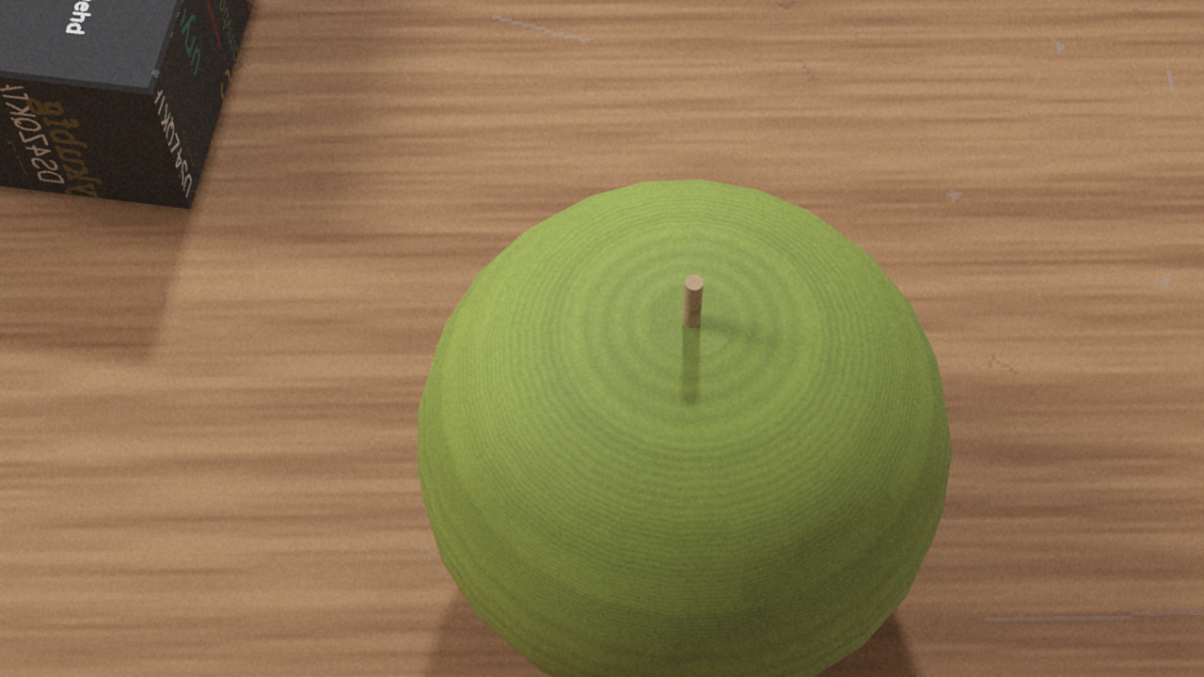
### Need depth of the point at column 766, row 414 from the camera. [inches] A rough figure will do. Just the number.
11

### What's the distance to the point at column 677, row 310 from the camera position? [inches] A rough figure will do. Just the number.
11

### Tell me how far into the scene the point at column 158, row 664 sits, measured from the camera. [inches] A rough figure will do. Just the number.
13

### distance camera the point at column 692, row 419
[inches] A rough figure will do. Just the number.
11

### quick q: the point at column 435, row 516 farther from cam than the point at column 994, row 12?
No.

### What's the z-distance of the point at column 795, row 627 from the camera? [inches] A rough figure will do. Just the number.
11

